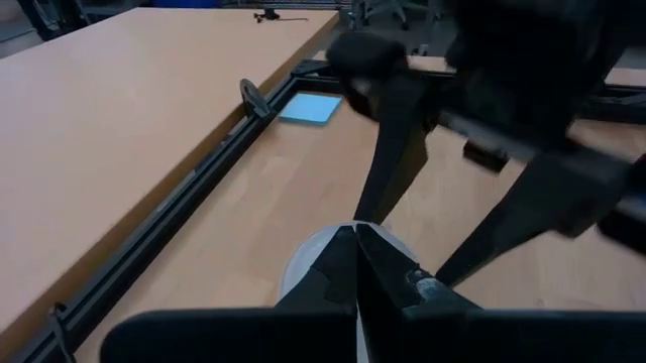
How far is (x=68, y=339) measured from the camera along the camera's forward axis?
0.243 metres

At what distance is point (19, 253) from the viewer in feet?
1.033

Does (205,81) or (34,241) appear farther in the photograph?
(205,81)

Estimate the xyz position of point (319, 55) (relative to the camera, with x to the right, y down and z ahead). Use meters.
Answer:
(-0.011, -0.236, 0.598)

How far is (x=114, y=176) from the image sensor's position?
1.290 ft

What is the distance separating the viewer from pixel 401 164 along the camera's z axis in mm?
152

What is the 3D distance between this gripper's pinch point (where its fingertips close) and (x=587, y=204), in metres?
0.083

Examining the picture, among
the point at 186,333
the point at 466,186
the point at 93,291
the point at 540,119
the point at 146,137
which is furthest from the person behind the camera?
the point at 146,137

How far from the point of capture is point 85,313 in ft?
0.830

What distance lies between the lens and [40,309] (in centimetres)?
27.5

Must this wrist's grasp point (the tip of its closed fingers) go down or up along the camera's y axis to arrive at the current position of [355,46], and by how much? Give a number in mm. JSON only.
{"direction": "up", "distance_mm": 89}

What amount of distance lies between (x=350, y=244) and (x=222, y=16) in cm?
92.6

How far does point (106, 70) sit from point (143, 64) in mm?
71

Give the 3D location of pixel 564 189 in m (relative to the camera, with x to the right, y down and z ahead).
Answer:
(0.085, 0.002, 0.115)

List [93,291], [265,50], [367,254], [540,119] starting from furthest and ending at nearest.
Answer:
1. [265,50]
2. [93,291]
3. [540,119]
4. [367,254]

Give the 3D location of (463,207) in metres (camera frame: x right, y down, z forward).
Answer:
(0.140, 0.023, 0.329)

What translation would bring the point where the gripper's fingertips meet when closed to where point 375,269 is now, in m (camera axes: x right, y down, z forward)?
(0.002, 0.001, -0.035)

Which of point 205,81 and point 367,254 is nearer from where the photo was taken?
point 367,254

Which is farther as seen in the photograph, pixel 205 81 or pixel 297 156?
pixel 205 81

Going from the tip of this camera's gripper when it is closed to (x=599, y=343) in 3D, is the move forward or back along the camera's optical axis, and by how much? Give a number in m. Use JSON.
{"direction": "back", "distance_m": 0.074}

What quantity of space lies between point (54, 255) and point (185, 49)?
1.704 ft

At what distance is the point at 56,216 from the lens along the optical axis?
1.147ft

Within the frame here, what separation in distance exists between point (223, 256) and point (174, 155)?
18.3cm

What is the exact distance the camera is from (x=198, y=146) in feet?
1.418

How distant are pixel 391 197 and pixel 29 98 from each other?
70.4 centimetres

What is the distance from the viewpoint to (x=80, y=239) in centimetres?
32.3

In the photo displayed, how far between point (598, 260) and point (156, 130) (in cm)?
53.0
